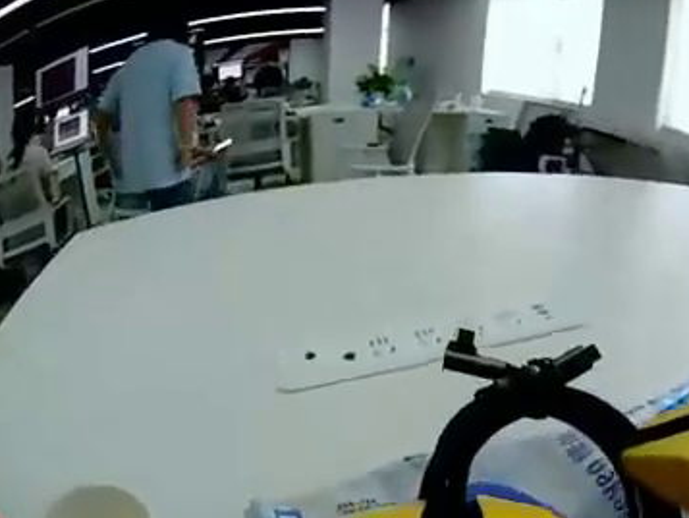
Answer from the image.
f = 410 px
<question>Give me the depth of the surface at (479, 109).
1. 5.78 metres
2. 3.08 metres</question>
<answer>2</answer>
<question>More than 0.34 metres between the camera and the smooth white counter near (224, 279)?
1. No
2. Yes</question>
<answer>2</answer>
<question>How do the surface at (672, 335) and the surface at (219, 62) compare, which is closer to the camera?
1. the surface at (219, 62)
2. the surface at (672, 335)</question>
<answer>2</answer>
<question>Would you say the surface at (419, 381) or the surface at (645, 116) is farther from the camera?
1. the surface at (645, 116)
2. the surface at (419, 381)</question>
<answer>1</answer>
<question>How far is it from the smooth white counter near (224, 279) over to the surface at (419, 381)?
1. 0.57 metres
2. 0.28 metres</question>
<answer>2</answer>
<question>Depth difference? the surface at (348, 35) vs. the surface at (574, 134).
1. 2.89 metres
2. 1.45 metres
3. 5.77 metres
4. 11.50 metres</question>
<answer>1</answer>
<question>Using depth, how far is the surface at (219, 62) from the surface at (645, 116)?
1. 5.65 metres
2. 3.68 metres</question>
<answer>1</answer>
